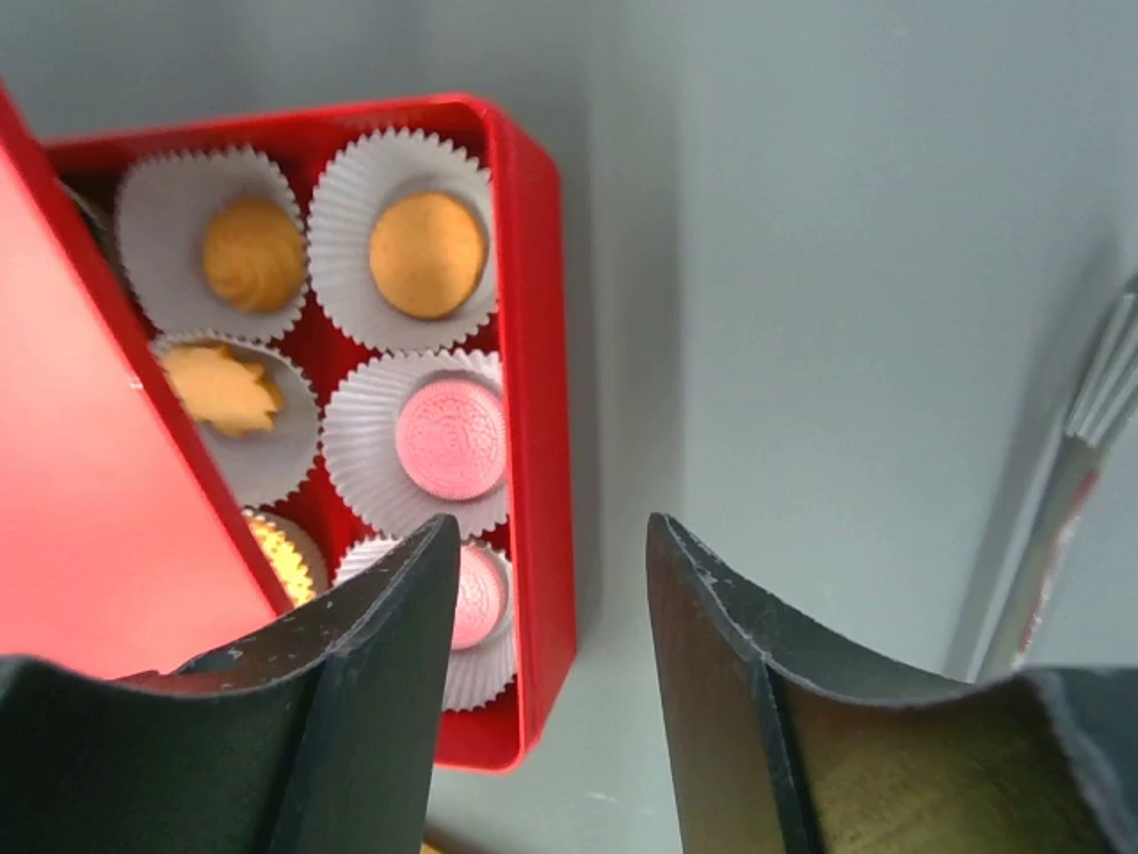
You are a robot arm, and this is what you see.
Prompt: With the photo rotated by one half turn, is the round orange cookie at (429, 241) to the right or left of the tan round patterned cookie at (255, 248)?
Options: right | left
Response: left

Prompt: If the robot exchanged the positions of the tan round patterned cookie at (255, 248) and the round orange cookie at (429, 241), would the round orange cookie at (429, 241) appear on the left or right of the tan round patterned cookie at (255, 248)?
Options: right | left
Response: left

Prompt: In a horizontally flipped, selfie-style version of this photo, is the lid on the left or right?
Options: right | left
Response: right

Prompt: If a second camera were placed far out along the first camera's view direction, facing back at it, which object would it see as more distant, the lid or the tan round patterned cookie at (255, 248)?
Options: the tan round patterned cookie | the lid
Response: the lid

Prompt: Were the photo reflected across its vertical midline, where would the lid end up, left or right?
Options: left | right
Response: right

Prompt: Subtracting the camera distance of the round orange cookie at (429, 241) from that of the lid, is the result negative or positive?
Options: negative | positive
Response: negative

